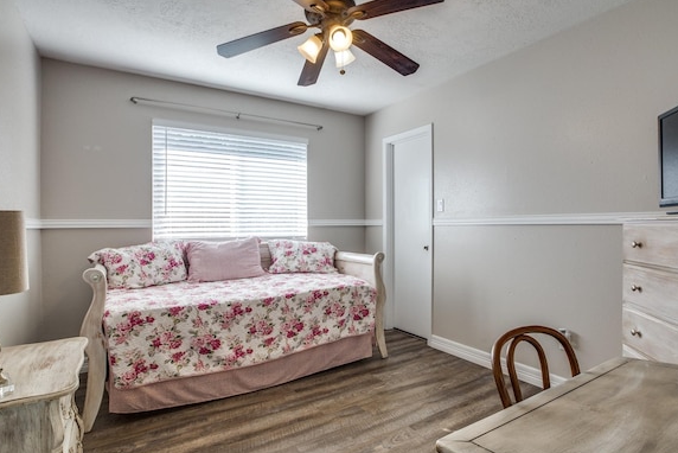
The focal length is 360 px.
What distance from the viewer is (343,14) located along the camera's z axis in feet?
6.04

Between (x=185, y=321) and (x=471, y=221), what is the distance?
2.25 m

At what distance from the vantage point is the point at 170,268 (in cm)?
290

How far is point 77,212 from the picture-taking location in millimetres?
2873

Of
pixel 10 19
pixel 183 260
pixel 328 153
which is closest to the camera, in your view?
pixel 10 19

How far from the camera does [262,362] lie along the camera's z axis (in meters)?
2.43

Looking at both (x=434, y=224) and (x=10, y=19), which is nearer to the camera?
(x=10, y=19)

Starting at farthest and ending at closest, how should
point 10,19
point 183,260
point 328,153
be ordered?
point 328,153 > point 183,260 > point 10,19

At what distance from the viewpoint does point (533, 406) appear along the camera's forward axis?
0.75 meters

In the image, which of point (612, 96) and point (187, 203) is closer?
point (612, 96)

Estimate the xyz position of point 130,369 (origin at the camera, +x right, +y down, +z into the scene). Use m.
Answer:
(-1.18, 0.81, 2.06)

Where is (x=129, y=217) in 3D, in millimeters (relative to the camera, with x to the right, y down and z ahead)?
(-1752, -75, 3053)

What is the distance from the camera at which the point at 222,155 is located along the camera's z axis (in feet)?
11.3

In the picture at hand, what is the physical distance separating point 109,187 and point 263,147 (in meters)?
1.40

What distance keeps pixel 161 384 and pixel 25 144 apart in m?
1.74

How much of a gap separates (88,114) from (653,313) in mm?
3784

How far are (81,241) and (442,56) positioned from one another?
3156 millimetres

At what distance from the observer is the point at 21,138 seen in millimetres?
2232

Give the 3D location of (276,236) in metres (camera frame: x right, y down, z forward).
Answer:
(-0.64, 0.10, 3.73)

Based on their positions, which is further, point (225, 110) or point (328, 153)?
point (328, 153)

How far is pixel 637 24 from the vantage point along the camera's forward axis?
79.3 inches

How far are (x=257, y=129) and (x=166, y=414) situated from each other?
255cm

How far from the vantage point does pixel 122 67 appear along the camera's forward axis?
293 centimetres
